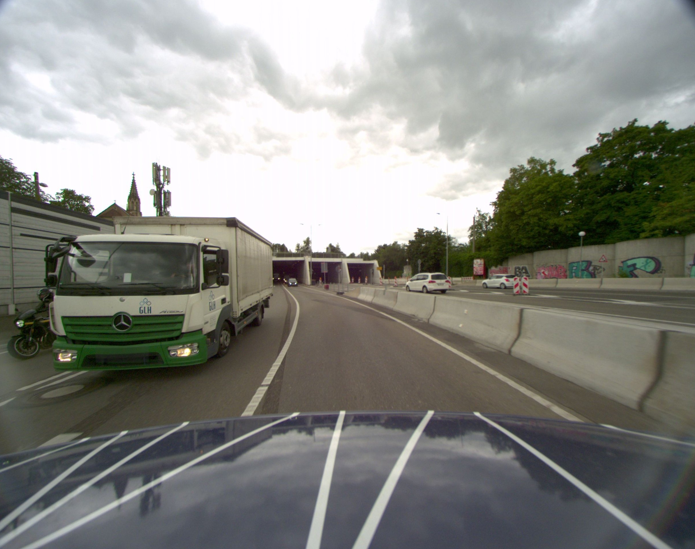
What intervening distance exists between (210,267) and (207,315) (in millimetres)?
1363

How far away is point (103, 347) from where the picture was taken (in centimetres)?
401

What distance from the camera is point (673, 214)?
21.8 metres

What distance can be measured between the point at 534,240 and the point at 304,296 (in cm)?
2778

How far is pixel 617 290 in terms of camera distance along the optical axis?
63.1ft

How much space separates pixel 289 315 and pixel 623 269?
29.6m

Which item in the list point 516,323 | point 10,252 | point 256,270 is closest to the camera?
point 516,323

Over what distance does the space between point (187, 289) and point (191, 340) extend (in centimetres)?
85

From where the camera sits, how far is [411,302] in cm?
998

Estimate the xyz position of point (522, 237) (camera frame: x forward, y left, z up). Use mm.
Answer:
(32326, -21104, 4464)

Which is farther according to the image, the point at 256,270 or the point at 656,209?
the point at 656,209

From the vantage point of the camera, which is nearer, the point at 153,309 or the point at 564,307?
the point at 153,309

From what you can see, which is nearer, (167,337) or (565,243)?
(167,337)

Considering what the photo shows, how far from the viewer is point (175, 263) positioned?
554 cm

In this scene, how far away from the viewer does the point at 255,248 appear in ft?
26.1

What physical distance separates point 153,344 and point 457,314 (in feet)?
21.5

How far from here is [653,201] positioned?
25309 millimetres

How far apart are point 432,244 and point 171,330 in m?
51.3

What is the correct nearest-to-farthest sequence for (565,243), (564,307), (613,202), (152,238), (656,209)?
(152,238)
(564,307)
(656,209)
(613,202)
(565,243)

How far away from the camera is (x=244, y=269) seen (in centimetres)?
659

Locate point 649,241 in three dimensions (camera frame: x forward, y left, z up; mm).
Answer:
(21922, -24591, 2681)

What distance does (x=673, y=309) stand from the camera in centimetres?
1007

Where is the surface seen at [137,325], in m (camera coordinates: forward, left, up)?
(4.05, 3.34, -0.81)
